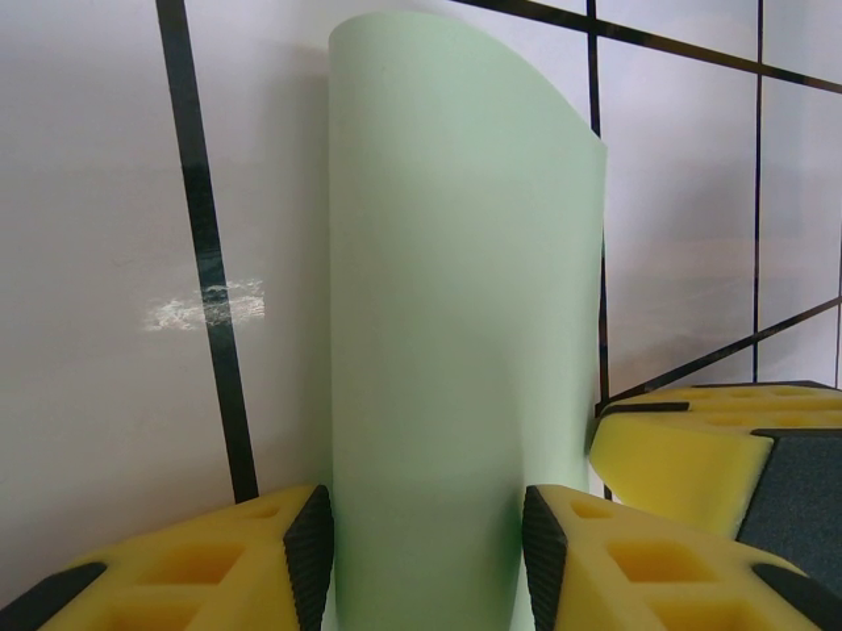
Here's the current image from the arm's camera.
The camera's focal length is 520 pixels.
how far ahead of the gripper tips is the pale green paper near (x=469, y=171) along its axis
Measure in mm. 15 millimeters
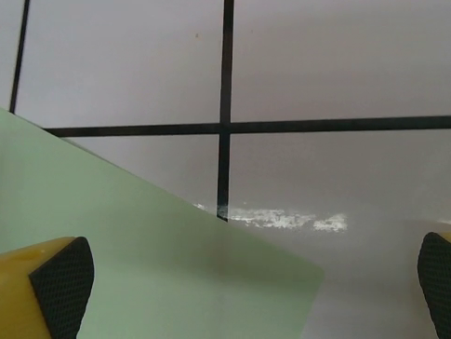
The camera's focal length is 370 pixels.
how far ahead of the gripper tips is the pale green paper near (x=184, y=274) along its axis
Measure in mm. 18 millimeters
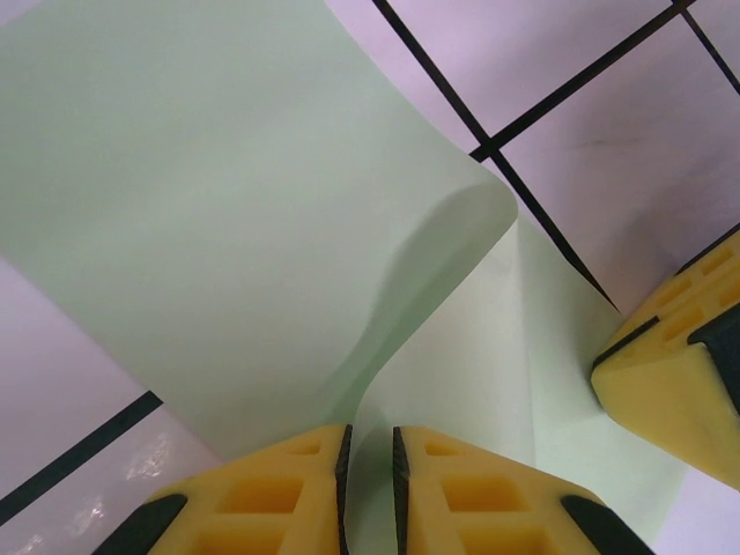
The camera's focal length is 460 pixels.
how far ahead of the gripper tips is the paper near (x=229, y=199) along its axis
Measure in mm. 35 millimeters
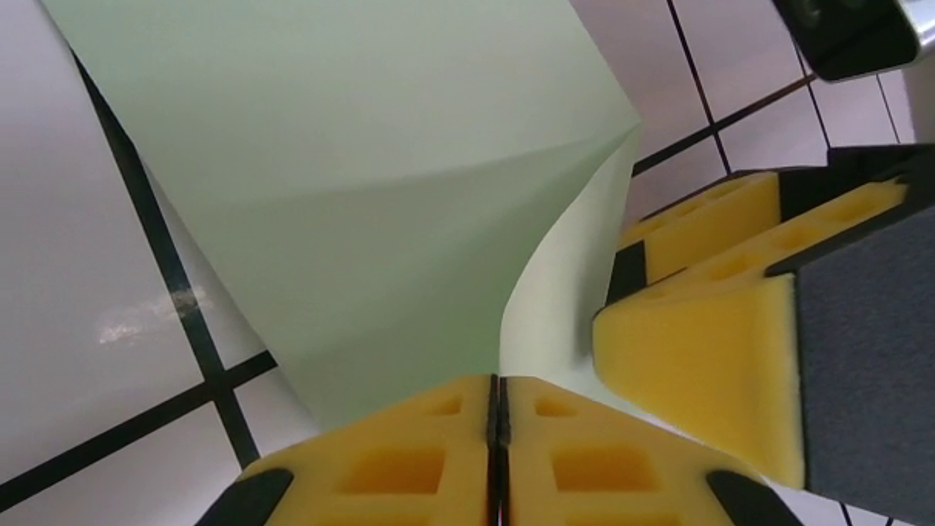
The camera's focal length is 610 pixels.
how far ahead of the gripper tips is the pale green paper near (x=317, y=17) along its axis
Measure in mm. 78 millimeters
